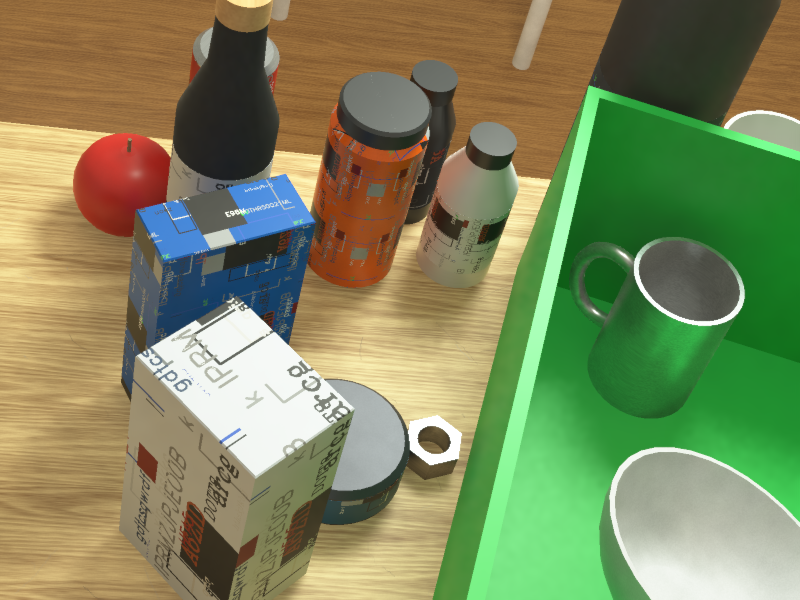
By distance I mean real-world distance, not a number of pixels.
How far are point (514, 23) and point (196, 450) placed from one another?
1.728 m

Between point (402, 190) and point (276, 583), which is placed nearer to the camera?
point (276, 583)

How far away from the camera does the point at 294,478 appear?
705 mm

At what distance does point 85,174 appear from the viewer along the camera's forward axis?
3.007ft

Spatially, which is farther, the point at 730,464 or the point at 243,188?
the point at 730,464

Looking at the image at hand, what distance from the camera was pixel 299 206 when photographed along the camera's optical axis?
2.588ft

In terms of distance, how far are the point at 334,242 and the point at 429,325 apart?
0.282 ft

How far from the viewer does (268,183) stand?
2.609ft

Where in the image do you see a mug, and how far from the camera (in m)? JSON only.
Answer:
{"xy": [648, 339], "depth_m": 0.888}

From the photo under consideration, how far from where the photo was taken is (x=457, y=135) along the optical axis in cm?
213.3

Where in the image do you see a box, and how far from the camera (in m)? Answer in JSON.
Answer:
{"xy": [229, 458], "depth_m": 0.676}

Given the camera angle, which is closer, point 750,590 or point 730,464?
point 750,590

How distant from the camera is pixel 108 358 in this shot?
0.892 m

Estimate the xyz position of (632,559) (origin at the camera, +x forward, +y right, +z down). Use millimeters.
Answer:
(763, 121, 135)

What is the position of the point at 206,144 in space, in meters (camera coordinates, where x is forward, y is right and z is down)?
(0.827, -0.109, -0.088)

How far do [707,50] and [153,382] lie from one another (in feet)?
1.251

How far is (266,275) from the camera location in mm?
800

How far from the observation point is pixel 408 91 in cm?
88.2

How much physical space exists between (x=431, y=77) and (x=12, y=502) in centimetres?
36.7
